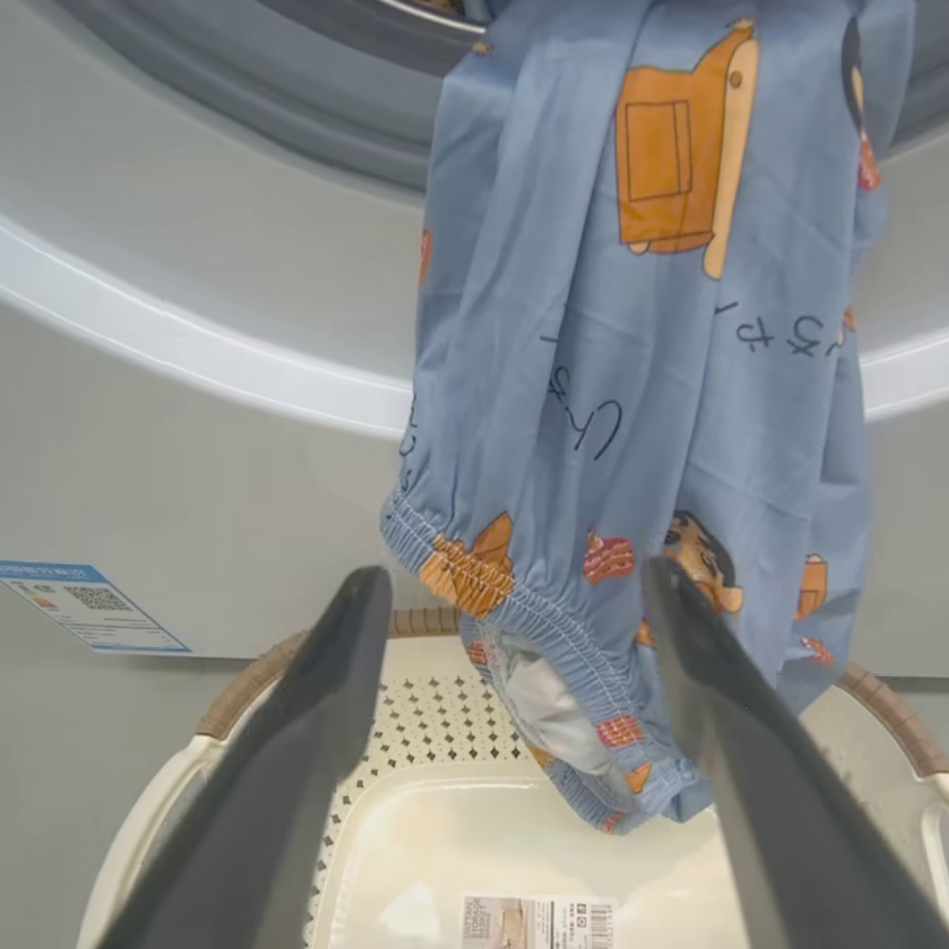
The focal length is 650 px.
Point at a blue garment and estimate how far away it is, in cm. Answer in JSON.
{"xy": [639, 417], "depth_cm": 16.2}
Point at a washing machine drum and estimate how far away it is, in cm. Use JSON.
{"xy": [318, 70], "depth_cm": 15.6}
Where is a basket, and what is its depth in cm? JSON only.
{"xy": [452, 825], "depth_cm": 33.8}
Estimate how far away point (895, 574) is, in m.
0.278
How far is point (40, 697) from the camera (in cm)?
41.2
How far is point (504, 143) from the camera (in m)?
0.145
